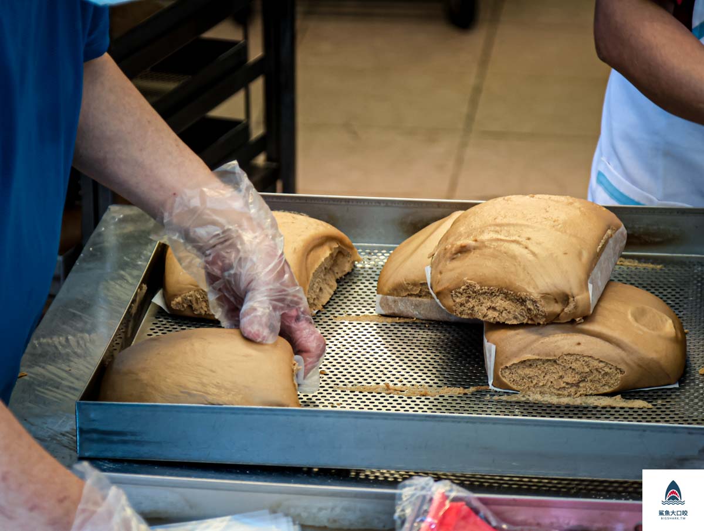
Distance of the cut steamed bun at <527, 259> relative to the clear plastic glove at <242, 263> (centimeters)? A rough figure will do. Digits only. 23
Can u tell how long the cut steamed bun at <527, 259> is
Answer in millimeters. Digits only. 161
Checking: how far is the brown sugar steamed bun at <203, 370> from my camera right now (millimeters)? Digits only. 931
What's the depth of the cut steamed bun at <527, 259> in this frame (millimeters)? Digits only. 980
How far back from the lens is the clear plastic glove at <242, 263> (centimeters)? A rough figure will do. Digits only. 102
